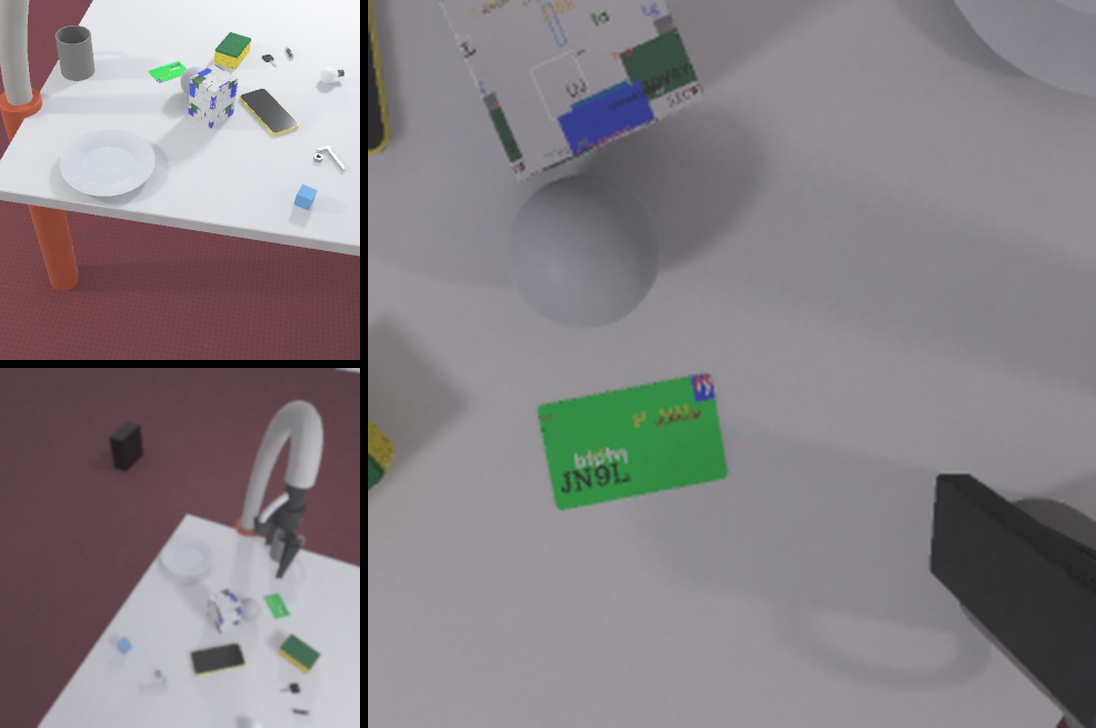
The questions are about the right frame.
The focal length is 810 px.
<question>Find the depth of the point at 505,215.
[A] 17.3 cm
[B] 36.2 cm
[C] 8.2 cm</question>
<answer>B</answer>
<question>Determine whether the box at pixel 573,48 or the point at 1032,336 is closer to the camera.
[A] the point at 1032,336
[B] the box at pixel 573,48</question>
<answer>B</answer>
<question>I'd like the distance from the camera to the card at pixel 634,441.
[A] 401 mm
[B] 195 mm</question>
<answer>A</answer>
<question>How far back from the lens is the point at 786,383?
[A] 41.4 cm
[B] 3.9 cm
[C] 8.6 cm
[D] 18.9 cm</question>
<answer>A</answer>
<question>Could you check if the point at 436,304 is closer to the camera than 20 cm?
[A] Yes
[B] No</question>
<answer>B</answer>
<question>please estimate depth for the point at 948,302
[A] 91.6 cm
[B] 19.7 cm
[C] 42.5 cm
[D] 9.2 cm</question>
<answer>C</answer>
